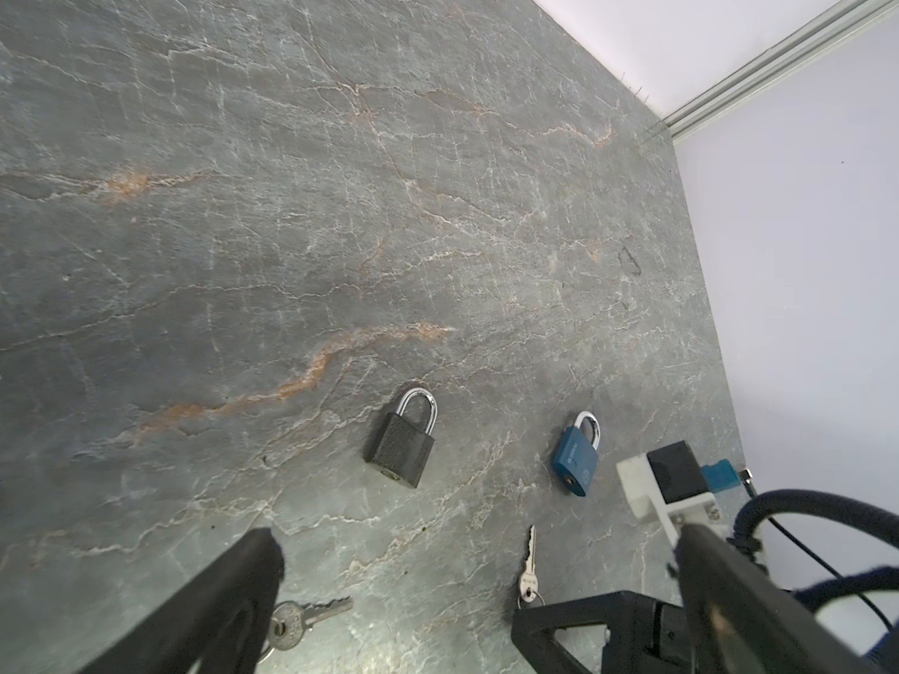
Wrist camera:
1. Would shifting the gripper slightly leftward, as seen by the camera, bring it nearer to the blue padlock near (574, 459)?
No.
2. Numbering the items starting from the image's left edge, which gets number 1, the blue padlock near (574, 459) or the silver shackle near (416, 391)?
The silver shackle.
3. Is the gripper's horizontal pixel coordinate smaller or larger than the key near (527, 583)'s, when x is measured from the right edge of the camera image?
Larger.
